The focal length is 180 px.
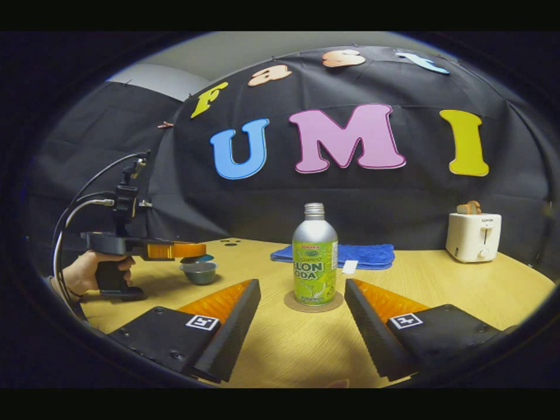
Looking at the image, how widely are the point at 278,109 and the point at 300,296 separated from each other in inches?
30.53

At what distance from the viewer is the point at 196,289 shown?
29.7 cm

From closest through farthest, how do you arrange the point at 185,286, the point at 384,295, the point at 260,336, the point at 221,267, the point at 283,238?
the point at 384,295, the point at 260,336, the point at 185,286, the point at 221,267, the point at 283,238

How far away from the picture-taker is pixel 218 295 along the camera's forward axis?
11.0cm

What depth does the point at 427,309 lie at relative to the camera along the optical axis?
5.4 cm

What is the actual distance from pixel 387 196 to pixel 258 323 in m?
0.57

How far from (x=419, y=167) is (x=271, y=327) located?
67.3 cm

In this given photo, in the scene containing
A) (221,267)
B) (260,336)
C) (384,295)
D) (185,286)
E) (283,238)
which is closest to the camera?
(384,295)

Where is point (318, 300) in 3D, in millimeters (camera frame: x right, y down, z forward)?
(55, 153, 229)

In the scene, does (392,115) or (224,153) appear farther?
(224,153)

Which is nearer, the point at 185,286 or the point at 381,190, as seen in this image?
the point at 185,286

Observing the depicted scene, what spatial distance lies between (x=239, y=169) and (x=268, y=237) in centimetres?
36.0

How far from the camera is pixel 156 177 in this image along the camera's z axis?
2.211 ft

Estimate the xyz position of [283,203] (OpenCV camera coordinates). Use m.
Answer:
(0.012, -0.030, 0.697)

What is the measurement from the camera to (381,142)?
1.636ft

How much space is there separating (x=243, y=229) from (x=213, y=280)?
0.46 meters

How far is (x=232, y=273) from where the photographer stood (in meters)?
0.40

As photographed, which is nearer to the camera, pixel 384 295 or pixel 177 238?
pixel 384 295

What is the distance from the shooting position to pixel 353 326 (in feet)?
0.53

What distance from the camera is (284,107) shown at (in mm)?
640

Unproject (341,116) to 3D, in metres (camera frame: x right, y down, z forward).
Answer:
(0.218, -0.415, 0.548)

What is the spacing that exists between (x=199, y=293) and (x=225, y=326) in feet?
0.89

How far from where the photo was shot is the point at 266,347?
13.8 cm
